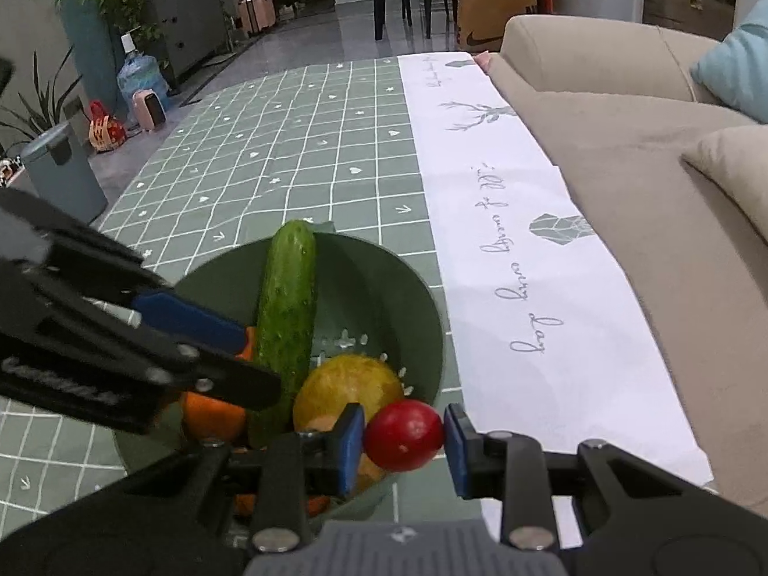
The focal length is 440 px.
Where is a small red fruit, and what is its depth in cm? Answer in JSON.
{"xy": [404, 435], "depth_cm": 13.3}
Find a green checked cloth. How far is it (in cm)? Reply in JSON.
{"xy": [295, 152], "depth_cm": 54.3}
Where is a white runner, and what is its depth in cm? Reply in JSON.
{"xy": [505, 245], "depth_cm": 37.6}
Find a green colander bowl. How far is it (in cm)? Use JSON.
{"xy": [412, 297], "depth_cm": 25.1}
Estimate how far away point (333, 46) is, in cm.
263.9
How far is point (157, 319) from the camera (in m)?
0.169
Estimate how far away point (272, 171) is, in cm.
51.1
